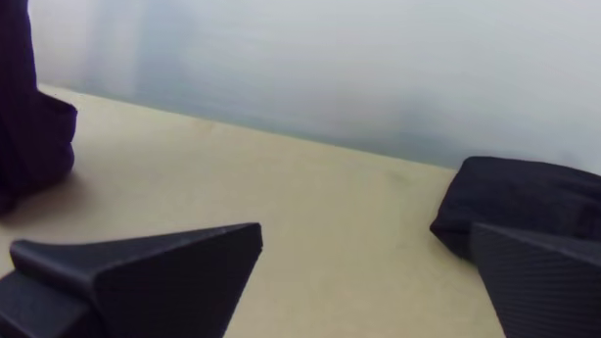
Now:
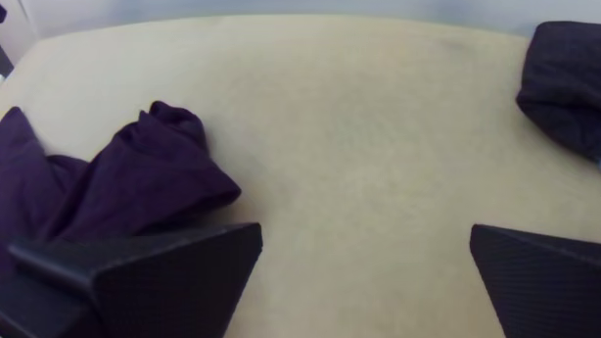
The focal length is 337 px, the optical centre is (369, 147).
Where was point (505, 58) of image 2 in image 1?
[433, 187]
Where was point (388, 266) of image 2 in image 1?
[329, 330]
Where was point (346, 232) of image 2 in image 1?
[303, 306]
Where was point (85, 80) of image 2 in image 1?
[92, 145]
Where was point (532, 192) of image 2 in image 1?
[436, 290]
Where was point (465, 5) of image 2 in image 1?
[413, 132]
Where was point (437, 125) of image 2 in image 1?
[372, 239]
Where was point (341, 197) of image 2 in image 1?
[301, 283]
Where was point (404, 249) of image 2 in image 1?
[341, 320]
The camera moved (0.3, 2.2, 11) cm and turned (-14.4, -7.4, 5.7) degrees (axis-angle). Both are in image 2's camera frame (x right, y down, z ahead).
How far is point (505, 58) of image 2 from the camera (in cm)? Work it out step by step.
In image 1: (433, 187)
Lens distortion: too large to triangulate
Depth ~ 30.8 cm
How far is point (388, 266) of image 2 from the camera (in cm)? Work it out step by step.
In image 1: (329, 330)
Lens distortion: too large to triangulate
Depth ~ 19.2 cm
